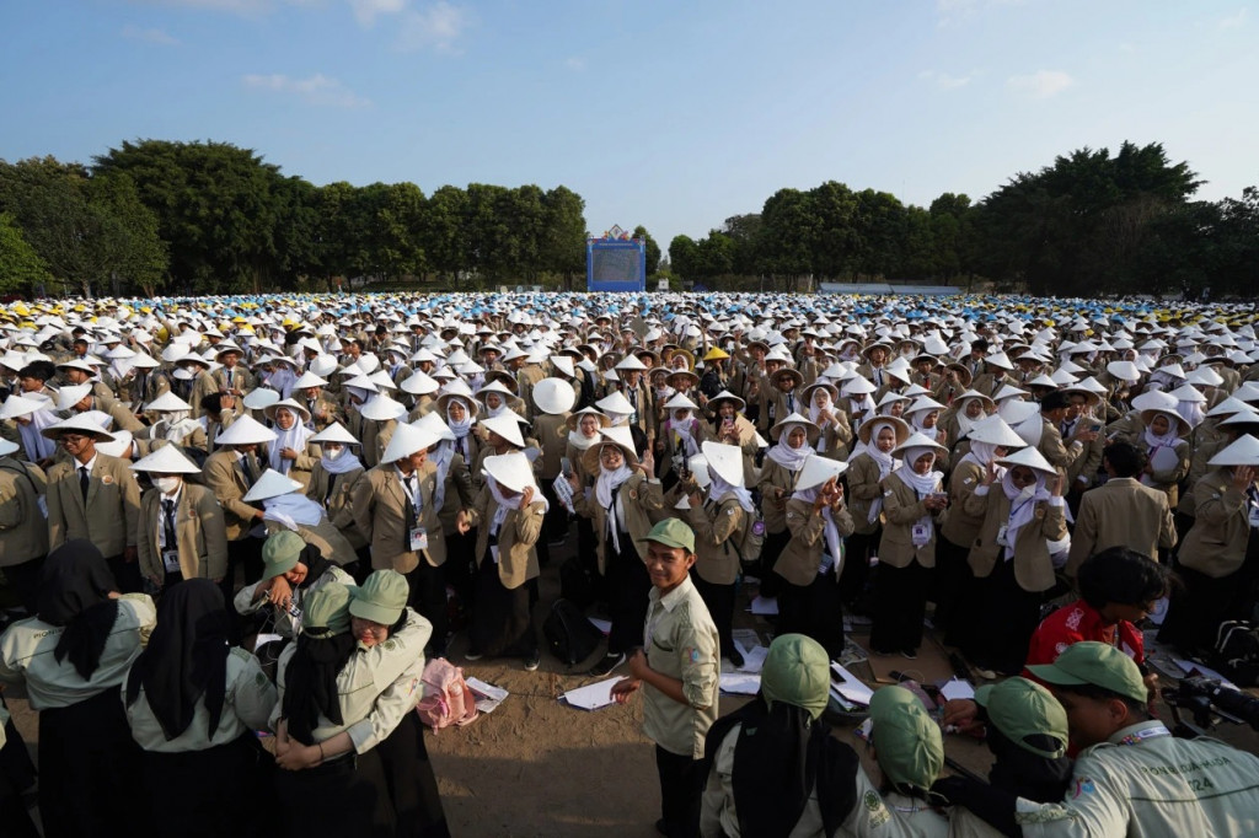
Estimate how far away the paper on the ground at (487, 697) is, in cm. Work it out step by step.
Opposite edges: (470, 692), (508, 692)
True size ~ 27.4 cm
Apparent size = 508 - 470 = 38 px
Focal length ~ 620 px
Depth = focal length * true size / apparent size = 620 * 27.4 / 38 = 447.1 cm
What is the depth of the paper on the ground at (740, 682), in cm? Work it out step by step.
Opposite edges: (719, 682), (760, 686)
True size ~ 29.4 cm
Apparent size = sqrt((760 - 719)**2 + (686 - 682)**2) = 41 px
Depth = focal length * true size / apparent size = 620 * 29.4 / 41 = 444.6 cm
